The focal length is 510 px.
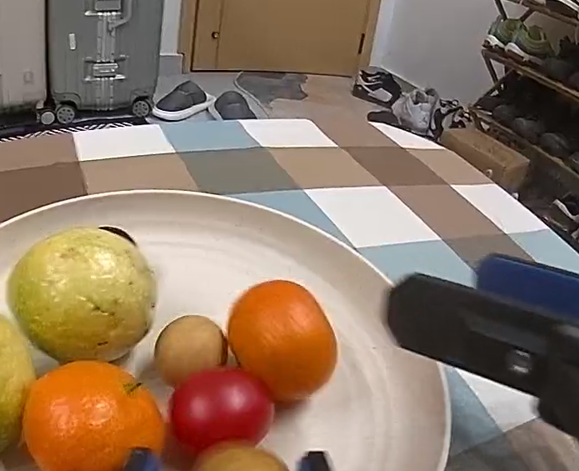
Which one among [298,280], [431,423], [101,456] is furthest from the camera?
[298,280]

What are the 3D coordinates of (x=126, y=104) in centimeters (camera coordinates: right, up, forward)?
(-56.2, 48.2, 172.6)

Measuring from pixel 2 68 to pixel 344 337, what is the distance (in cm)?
171.3

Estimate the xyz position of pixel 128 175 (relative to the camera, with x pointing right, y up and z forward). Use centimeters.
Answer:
(-11.1, 4.5, 34.8)

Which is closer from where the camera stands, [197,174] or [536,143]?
[197,174]

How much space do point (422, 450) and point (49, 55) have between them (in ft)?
5.728

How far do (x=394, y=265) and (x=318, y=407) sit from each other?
5.24 inches

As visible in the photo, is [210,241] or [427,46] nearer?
[210,241]

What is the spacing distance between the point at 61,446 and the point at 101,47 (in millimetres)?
1690

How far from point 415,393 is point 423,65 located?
2.529 meters

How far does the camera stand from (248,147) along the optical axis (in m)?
0.419

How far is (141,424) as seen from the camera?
142mm

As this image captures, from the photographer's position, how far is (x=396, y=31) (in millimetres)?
2597

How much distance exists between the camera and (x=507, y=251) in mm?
364

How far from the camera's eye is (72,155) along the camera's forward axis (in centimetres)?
36.3

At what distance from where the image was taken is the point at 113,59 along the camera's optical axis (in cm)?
161.4

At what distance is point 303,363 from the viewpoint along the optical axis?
0.594 feet

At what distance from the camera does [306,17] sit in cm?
241.7

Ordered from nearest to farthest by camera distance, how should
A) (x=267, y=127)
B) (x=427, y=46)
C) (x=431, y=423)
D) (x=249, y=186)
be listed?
1. (x=431, y=423)
2. (x=249, y=186)
3. (x=267, y=127)
4. (x=427, y=46)

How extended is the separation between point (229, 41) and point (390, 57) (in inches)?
35.35

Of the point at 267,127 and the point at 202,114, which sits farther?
the point at 202,114

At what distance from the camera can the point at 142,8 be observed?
5.072 feet

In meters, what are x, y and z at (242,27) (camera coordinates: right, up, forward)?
(-0.195, 1.008, 2.316)
